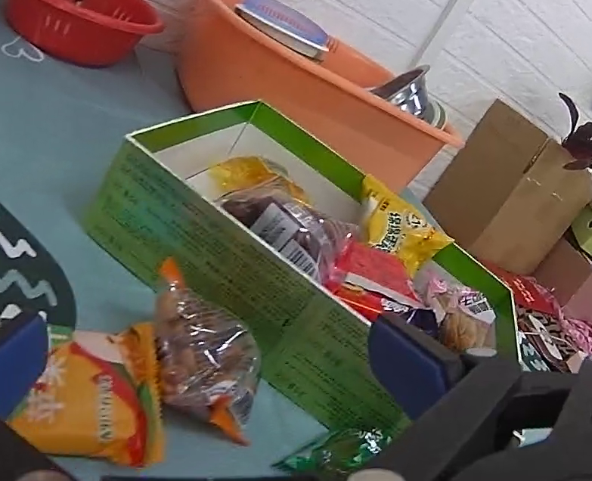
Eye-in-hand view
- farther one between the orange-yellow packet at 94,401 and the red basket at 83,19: red basket
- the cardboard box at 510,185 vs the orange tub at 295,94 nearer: orange tub
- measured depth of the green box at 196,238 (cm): 29.2
